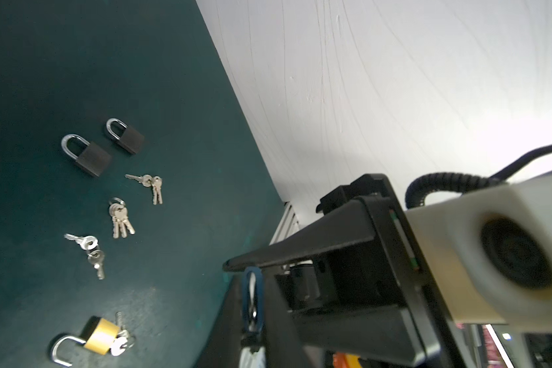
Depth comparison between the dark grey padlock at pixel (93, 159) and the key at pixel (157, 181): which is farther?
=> key
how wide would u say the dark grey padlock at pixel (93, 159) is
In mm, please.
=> 30
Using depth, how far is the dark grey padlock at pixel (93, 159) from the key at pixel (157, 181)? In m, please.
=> 0.092
